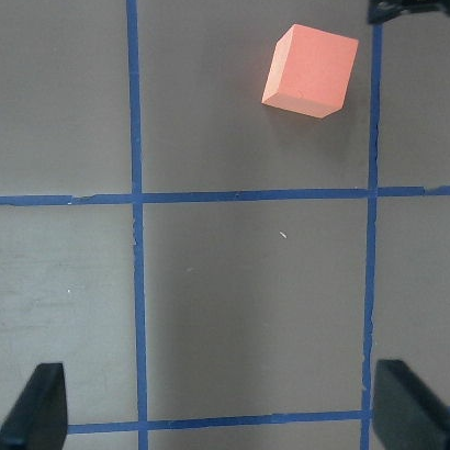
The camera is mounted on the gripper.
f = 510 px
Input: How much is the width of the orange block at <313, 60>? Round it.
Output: 7 cm
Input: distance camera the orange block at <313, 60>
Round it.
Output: 44 cm
